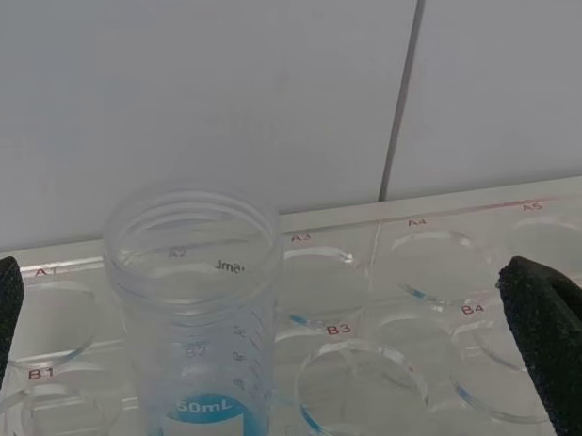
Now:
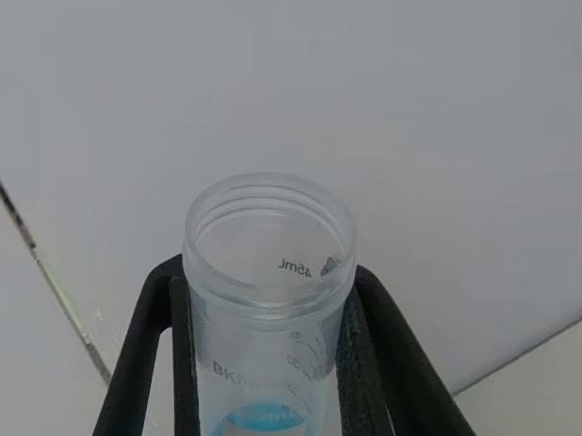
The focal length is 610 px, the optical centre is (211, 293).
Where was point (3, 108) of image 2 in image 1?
out of view
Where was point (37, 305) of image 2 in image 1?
out of view
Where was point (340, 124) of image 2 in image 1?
out of view
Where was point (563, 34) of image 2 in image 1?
out of view
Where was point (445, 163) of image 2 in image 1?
out of view
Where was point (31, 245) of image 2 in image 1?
out of view
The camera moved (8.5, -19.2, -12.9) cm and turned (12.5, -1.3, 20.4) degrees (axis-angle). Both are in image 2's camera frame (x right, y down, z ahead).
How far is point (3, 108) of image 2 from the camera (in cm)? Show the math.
Match in image 1: out of view, so can't triangulate
Estimated depth: about 26.2 cm
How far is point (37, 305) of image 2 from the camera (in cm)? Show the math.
Match in image 1: out of view, so can't triangulate
Estimated depth: about 31.0 cm
